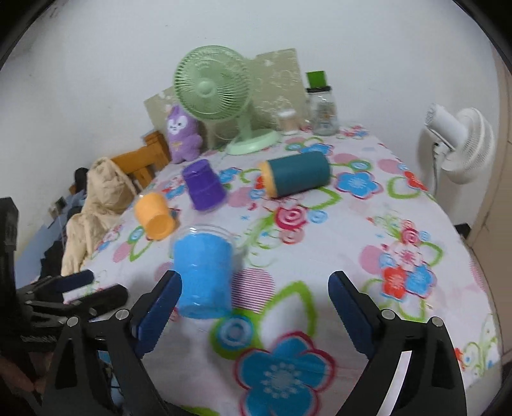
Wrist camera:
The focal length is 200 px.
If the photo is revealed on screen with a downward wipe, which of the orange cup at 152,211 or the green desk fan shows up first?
the green desk fan
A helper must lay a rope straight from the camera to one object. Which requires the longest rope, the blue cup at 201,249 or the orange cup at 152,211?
the orange cup
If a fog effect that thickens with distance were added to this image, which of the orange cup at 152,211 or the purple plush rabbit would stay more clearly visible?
the orange cup
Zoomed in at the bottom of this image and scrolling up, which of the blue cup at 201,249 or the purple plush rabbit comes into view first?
the blue cup
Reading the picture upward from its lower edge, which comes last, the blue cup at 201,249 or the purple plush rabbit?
the purple plush rabbit
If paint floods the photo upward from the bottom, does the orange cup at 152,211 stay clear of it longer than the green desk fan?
no
